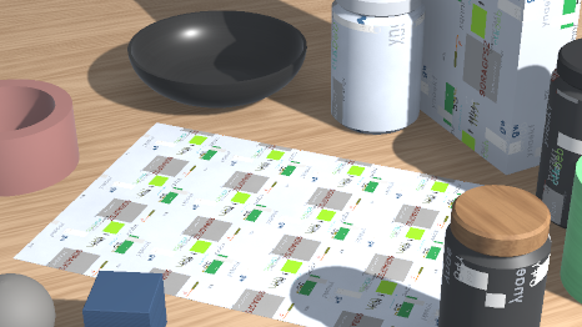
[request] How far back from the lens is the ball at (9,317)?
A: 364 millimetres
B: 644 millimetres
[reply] B
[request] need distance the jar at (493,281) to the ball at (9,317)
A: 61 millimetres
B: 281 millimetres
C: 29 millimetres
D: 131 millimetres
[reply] B
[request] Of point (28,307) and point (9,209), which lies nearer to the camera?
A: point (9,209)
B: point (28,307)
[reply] B
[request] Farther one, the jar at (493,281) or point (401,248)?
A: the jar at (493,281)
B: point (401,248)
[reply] B
